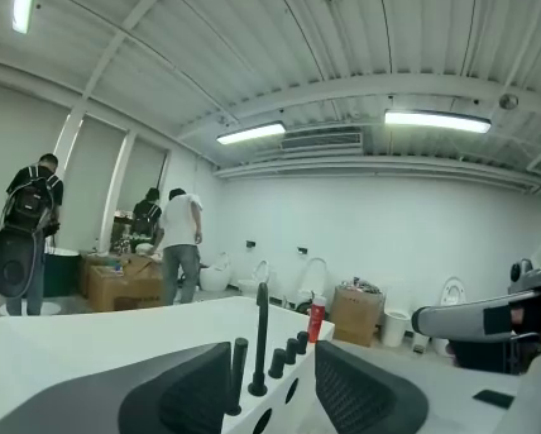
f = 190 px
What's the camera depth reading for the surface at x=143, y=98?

296cm

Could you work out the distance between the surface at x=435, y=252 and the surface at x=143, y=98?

595cm

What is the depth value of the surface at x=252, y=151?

466cm

